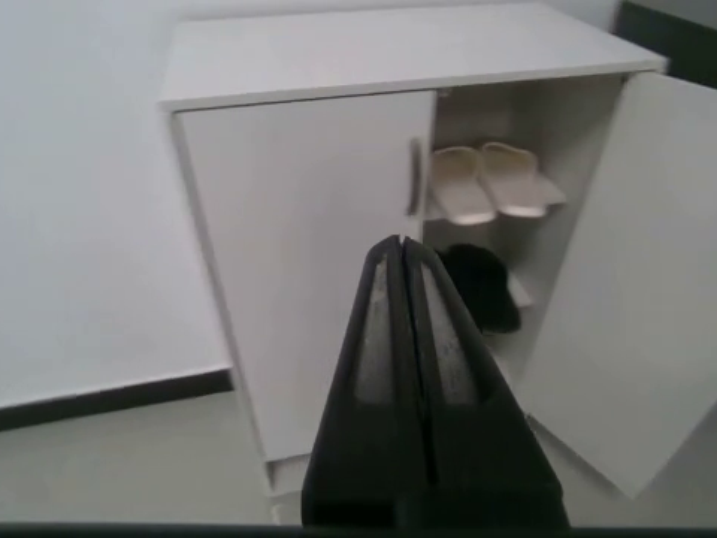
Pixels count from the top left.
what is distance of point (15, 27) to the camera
I'd estimate 22.9 in.
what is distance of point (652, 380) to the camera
I'd estimate 25.3 in.
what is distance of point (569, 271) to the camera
I'd estimate 26.9 in.
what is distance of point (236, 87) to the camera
I'd estimate 16.6 in.
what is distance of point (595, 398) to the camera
I'd estimate 28.9 in.
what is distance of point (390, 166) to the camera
I'd estimate 19.6 in.
